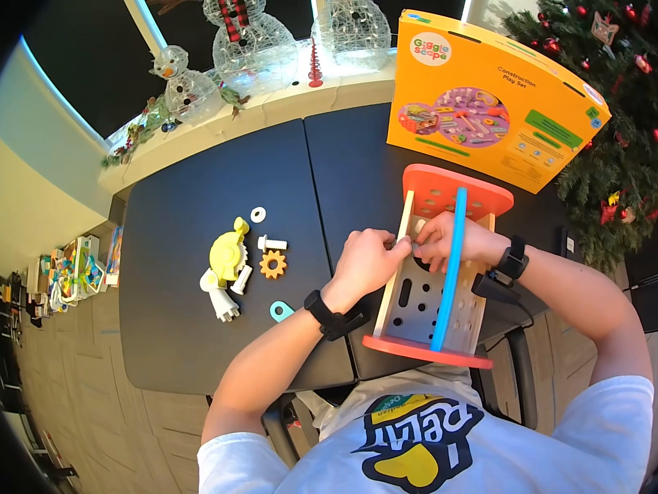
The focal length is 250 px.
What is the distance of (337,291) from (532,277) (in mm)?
253

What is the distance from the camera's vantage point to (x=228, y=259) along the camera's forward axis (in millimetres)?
459

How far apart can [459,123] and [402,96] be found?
0.122 meters

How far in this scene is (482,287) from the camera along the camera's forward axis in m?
0.294

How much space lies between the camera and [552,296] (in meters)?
0.216

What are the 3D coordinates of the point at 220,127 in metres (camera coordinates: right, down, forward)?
(-0.626, -0.660, 1.218)

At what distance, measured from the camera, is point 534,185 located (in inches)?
17.32

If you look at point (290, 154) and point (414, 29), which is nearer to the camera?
point (414, 29)

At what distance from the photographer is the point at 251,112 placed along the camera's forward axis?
1.189 m

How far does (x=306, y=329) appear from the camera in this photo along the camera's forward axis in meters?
0.306

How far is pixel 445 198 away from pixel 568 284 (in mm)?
228

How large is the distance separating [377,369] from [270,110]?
1322 mm

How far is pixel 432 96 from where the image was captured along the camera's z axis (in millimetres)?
362

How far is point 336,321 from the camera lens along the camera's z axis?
0.311 meters

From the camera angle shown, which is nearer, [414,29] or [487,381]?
[414,29]

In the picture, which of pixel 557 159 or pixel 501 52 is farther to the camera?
pixel 557 159

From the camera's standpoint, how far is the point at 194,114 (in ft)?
3.856

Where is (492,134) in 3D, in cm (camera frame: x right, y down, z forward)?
(31.0, -21.7, 37.6)

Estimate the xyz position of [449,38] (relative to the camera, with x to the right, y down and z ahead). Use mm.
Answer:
(165, -302, 239)

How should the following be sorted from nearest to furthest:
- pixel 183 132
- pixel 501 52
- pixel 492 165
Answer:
pixel 501 52 → pixel 492 165 → pixel 183 132

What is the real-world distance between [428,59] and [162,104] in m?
1.527

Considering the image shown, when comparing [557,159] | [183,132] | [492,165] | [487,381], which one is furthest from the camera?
[183,132]

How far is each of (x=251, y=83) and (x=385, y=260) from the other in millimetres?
1307
